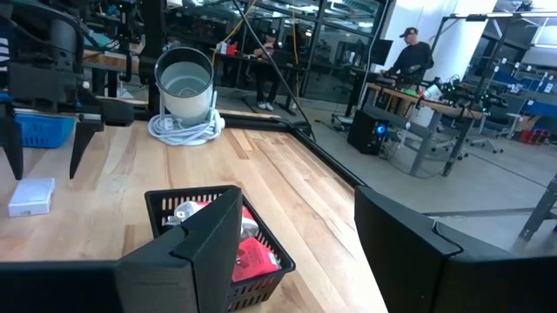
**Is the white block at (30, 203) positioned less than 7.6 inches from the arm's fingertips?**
No

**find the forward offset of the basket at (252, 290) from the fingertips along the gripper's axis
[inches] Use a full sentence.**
For the fingertips to be even with the basket at (252, 290), the arm must advance 3.9 inches.

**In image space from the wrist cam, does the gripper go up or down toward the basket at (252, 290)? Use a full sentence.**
For pointing at the basket at (252, 290), the required shift in the wrist image is down.

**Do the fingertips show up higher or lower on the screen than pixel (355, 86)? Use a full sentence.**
In the photo, the fingertips appear lower than pixel (355, 86).

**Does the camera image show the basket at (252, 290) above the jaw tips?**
No.

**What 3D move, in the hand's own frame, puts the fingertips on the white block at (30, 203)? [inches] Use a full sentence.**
In the end effector's frame, the offset from the fingertips to the white block at (30, 203) is 11.6 inches left, 4.2 inches down and 7.3 inches forward.

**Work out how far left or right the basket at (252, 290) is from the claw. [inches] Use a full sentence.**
The side-to-side move that centers the gripper on the basket at (252, 290) is 1.3 inches left.

